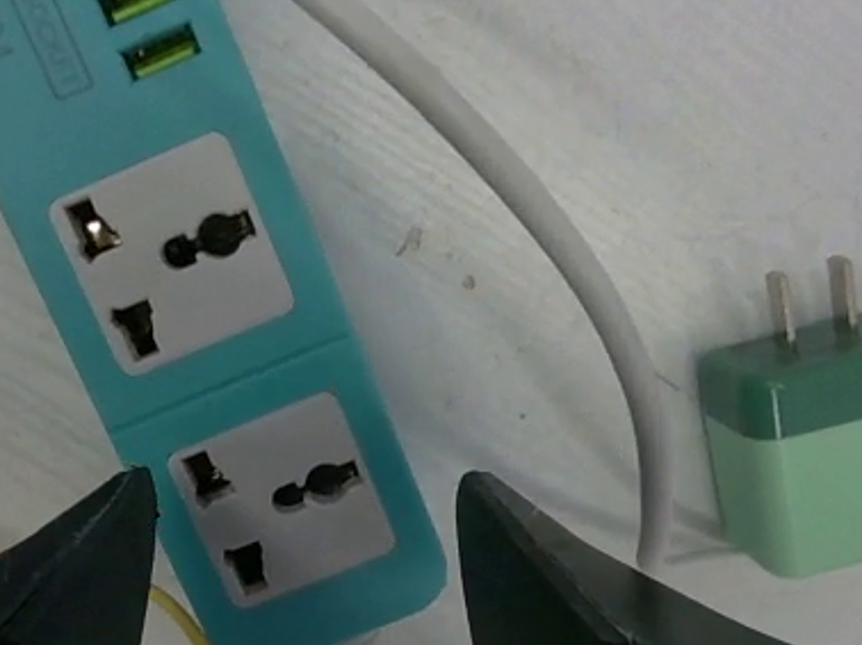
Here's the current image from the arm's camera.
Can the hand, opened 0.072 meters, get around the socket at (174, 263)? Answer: Yes.
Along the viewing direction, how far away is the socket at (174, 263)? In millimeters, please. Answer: Roughly 156 millimeters.
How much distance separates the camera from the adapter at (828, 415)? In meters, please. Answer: Roughly 0.170 meters.
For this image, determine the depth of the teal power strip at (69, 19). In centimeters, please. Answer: Roughly 14.7 centimeters.
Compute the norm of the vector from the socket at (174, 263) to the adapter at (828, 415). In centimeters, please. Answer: Roughly 12.6 centimeters.
